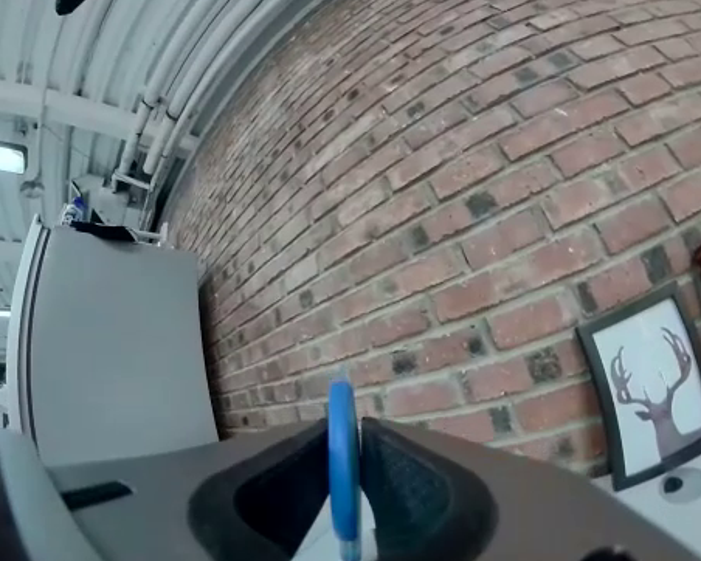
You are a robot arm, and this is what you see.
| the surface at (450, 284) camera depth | 0.325 m |
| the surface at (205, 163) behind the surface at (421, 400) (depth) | 0.821 m |
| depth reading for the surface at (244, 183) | 0.761 m |
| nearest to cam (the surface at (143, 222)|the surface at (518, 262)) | The surface at (518, 262) |
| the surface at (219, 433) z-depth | 0.690 m |
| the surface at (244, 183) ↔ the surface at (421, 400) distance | 0.838 m |
